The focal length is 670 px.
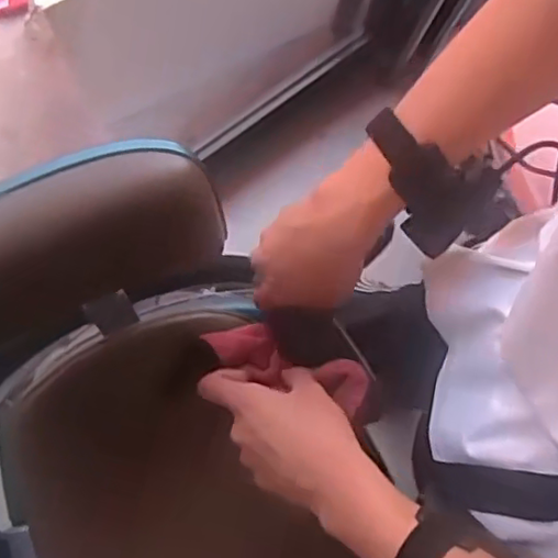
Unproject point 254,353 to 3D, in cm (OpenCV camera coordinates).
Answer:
(-2.2, 6.1, 57.3)

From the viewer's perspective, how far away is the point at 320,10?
148.5 cm

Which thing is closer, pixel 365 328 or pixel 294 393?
pixel 294 393

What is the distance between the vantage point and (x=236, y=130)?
4.843 feet

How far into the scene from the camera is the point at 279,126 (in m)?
1.515

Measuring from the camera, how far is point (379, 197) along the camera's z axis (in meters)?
0.438

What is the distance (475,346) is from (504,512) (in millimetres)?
109

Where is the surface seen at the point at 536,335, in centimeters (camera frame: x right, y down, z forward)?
(13.9, 2.9, 38.2)

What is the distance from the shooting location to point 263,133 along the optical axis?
1.501 meters

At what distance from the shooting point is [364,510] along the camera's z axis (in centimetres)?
44.1

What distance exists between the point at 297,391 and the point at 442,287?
0.137 meters

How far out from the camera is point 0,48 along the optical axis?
1581 millimetres

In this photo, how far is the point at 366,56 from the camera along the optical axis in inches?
57.59

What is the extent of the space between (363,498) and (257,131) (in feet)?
3.780

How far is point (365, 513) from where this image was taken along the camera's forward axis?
43.9 cm

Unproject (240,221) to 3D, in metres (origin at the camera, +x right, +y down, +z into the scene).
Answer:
(-0.092, -0.135, 1.536)

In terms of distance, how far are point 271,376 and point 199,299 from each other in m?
0.150

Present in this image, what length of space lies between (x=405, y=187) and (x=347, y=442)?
181mm

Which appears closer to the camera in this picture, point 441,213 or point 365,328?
point 441,213

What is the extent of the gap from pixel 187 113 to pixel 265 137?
0.747 feet
